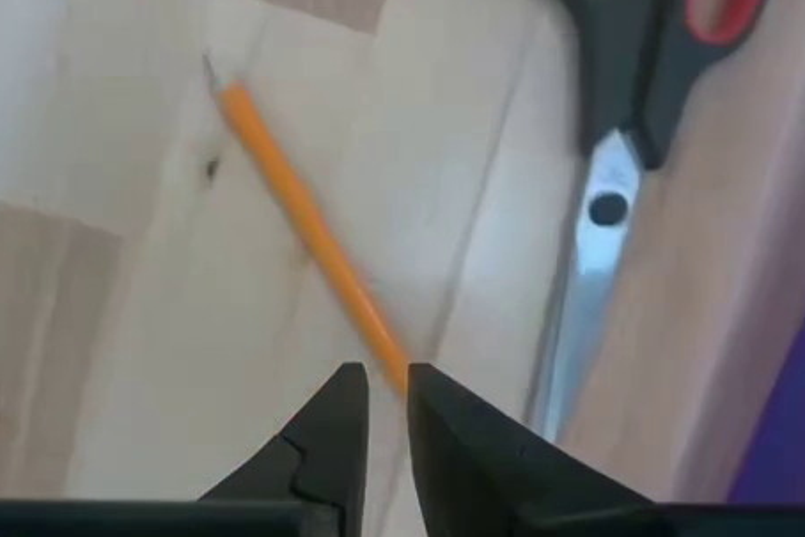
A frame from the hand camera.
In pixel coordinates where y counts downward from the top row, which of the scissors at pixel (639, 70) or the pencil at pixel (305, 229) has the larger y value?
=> the pencil
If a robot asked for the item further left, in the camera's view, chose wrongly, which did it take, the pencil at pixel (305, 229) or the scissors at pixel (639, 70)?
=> the scissors
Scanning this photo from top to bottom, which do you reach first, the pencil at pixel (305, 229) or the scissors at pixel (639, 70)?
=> the scissors
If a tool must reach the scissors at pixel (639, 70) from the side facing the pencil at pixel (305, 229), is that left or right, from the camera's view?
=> left
